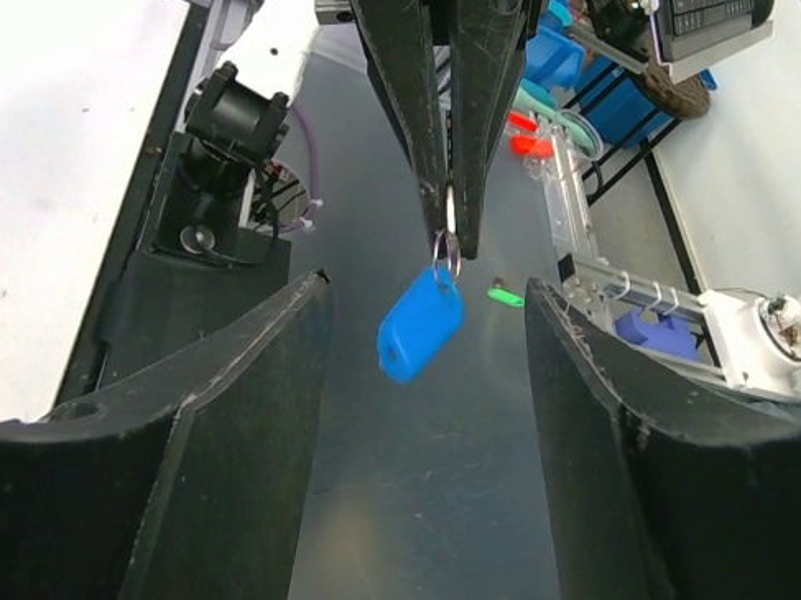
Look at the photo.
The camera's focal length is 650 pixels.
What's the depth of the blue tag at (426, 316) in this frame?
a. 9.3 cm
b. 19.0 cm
b
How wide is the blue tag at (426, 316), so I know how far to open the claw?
1.9 cm
